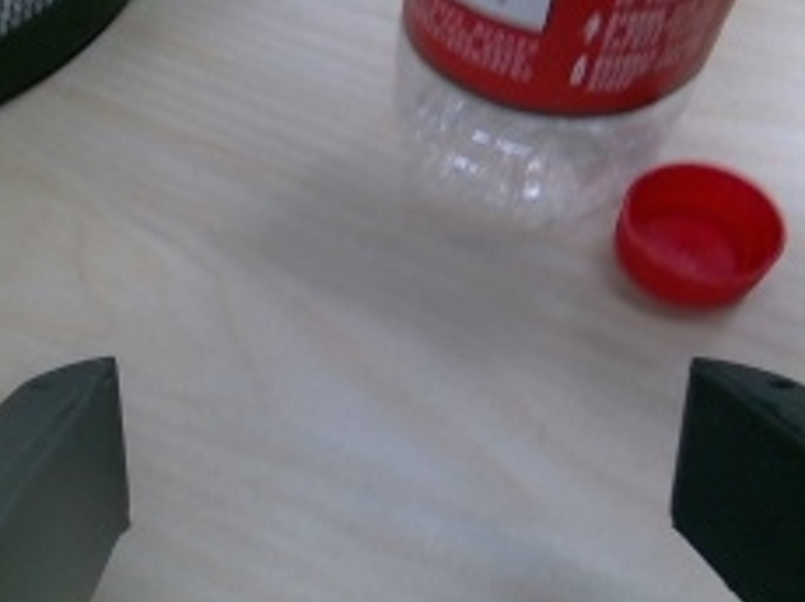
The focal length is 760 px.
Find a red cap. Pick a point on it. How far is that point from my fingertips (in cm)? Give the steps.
Where the fingertips would meet: at (394, 397), depth ≈ 11.2 cm
Red cap: at (698, 232), depth ≈ 17.2 cm
Forward = object depth - fingertip depth = 17.2 - 11.2 = 6.0 cm
Right of the fingertips ≈ 7.4 cm
Down from the fingertips ≈ -3.4 cm
Distance = √(forward² + right² + down²) = √(6.0² + 7.4² + (-3.4)²) = 10.1 cm
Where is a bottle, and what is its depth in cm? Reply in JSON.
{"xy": [561, 22], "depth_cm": 13.0}
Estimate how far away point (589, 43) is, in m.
0.13
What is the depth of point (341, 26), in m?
0.22
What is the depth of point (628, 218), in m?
0.17
